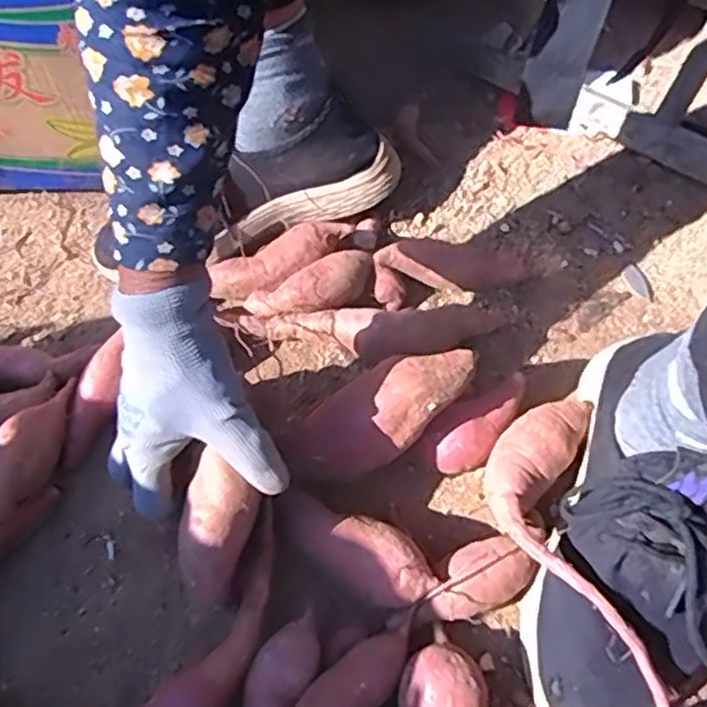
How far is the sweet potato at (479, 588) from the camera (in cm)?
40.0
